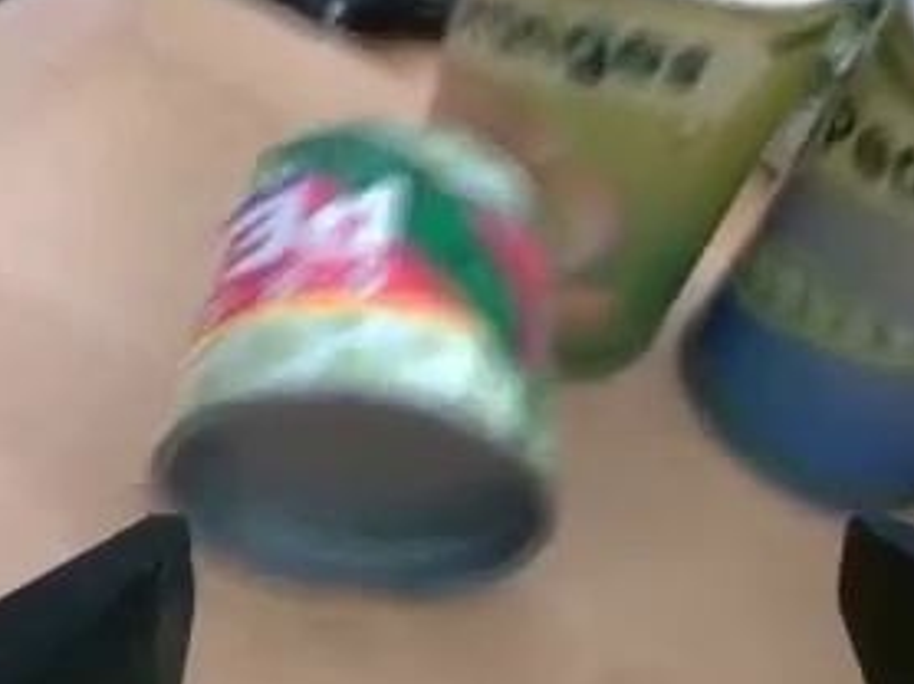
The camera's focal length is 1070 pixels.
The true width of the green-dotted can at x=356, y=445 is 5.4 cm.
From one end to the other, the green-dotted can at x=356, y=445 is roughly 8.1 cm.
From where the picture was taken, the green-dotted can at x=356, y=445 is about 16.8 cm away.
